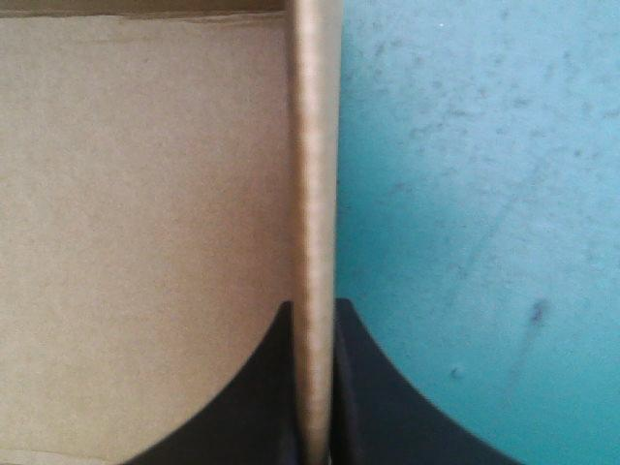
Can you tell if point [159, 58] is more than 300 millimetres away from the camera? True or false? false
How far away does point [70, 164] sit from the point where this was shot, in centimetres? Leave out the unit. 17.2
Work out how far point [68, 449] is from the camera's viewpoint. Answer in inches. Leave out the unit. 7.8
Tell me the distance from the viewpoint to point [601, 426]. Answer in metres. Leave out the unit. 0.183
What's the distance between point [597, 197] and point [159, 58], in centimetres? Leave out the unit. 15.6
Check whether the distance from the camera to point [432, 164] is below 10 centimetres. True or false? false
